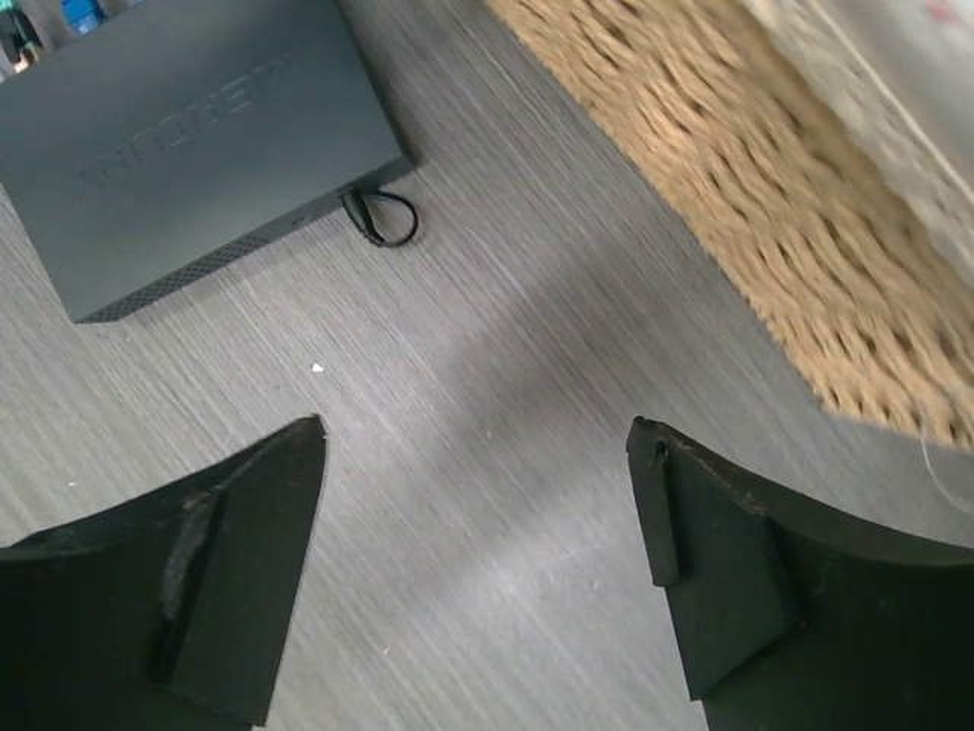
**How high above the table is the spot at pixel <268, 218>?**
It's 26 mm up.

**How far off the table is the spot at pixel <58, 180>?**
Its height is 28 mm.

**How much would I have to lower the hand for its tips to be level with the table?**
The drop is 112 mm.

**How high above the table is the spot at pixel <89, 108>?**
It's 27 mm up.

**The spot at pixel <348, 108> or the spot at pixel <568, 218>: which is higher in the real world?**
It's the spot at pixel <348, 108>.

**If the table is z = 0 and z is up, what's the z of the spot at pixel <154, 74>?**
It's 27 mm up.

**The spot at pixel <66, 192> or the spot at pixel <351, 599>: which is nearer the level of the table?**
The spot at pixel <351, 599> is lower.

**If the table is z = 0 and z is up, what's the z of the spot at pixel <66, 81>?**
Its height is 27 mm.

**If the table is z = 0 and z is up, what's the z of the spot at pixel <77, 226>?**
Its height is 27 mm.

